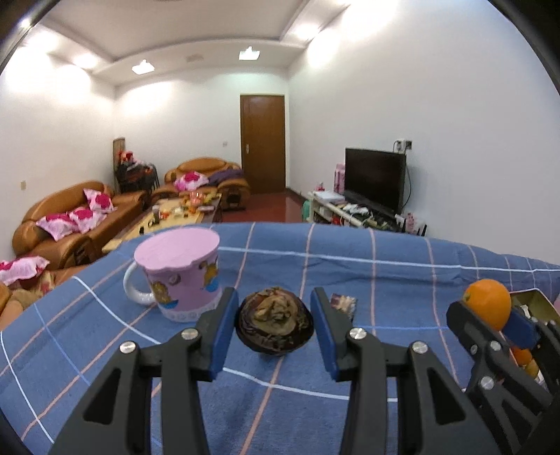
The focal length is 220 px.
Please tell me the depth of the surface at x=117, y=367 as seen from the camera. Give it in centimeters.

Approximately 5.1 centimeters.

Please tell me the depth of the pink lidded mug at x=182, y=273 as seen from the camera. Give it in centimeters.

Approximately 19.5 centimeters.

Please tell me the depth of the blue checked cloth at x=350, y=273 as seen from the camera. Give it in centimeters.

Approximately 26.1 centimeters.

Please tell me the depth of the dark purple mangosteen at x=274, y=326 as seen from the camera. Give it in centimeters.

Approximately 10.2 centimeters.

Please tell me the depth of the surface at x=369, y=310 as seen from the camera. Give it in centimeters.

Approximately 22.9 centimeters.

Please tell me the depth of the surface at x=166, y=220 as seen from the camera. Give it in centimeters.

Approximately 157.7 centimeters.

